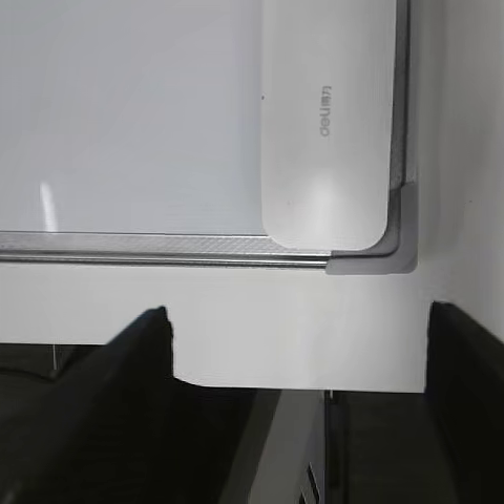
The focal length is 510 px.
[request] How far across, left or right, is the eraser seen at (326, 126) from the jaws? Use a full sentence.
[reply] The left-right offset of the eraser seen at (326, 126) with respect to the end effector is 17 millimeters right.
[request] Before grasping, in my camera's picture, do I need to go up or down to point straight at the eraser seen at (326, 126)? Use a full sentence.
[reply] For pointing at the eraser seen at (326, 126), the required shift in the wrist image is up.
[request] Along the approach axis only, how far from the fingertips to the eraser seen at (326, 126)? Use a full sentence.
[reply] The forward offset of the eraser seen at (326, 126) from the gripper's fingertips along the approach axis is 152 millimeters.
